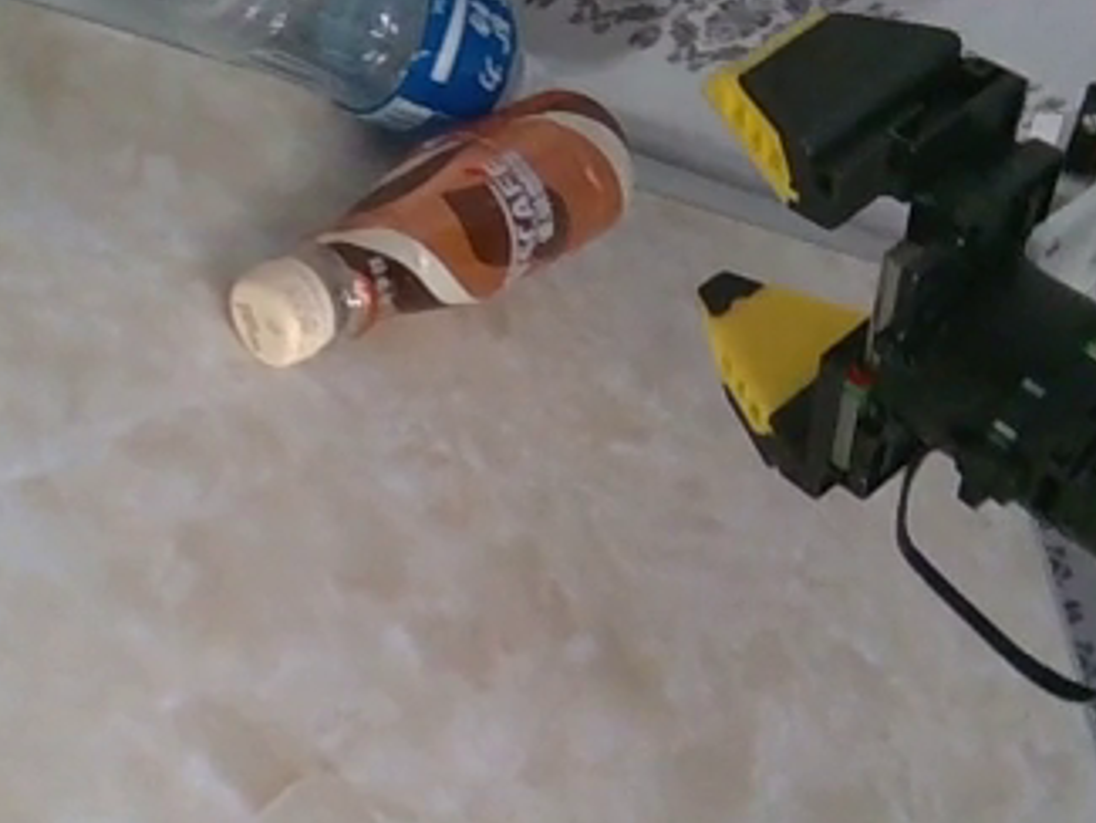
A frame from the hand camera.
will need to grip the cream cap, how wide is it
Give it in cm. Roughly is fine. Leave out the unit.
3
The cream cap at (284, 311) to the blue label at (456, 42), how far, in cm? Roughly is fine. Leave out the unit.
13
